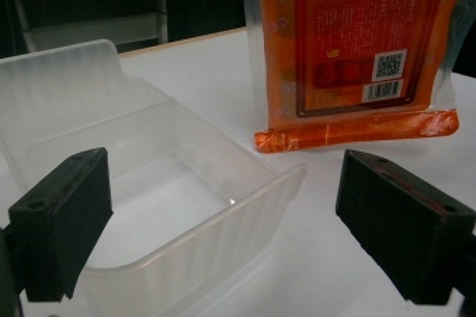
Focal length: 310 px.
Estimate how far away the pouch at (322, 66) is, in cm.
27.1
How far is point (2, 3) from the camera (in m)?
1.459
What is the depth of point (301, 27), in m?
0.254
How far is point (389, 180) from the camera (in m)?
0.076
